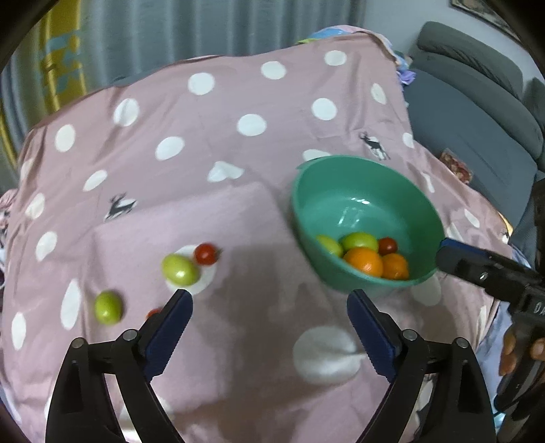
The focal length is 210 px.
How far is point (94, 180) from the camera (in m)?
0.350
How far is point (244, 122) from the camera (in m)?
0.456
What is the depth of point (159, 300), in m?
0.215
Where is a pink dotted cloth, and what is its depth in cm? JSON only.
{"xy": [238, 102], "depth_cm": 45.0}
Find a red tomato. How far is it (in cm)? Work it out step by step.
Pixel: (205, 254)
Opposite edges: (206, 242), (206, 266)
Size in pixels = 266 - 242 = 24 px
Physical size ~ 2.8 cm
Depth = focal length * physical size / size in pixels = 210 * 2.8 / 24 = 24.5 cm
